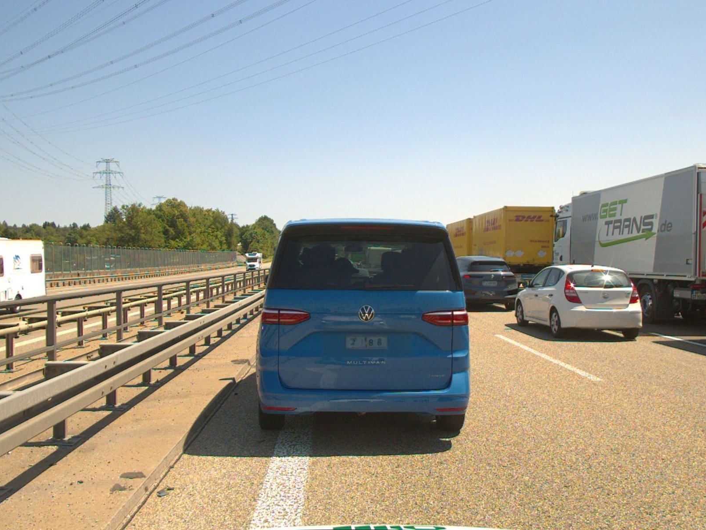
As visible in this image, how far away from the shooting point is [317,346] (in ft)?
19.0

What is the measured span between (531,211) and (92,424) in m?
30.6

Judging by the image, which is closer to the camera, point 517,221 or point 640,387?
point 640,387

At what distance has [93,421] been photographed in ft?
21.1

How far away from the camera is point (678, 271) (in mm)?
16937

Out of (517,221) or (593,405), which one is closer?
(593,405)

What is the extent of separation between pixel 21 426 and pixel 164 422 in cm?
239

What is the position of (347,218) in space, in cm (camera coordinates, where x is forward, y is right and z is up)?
(650, -4, 40)

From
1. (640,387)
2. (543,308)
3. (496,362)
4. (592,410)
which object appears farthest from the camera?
(543,308)

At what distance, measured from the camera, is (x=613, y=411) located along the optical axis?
748 cm

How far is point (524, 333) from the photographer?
51.5 feet

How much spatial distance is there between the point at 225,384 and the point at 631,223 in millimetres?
14566

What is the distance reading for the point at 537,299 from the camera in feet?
53.7

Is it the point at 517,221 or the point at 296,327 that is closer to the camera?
the point at 296,327

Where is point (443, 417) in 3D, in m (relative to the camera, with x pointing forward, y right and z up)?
(5.88, 0.74, -1.20)

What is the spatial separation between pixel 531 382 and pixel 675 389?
5.65 feet

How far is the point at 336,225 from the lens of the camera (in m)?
5.83

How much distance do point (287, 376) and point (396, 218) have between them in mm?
1595

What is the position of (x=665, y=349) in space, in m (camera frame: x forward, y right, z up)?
(12.91, 5.65, -1.45)

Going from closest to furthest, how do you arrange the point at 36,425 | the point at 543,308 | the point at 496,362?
the point at 36,425, the point at 496,362, the point at 543,308

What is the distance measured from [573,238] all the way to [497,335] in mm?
10085

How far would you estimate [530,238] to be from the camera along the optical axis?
114 feet

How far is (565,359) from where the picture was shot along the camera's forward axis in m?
11.5
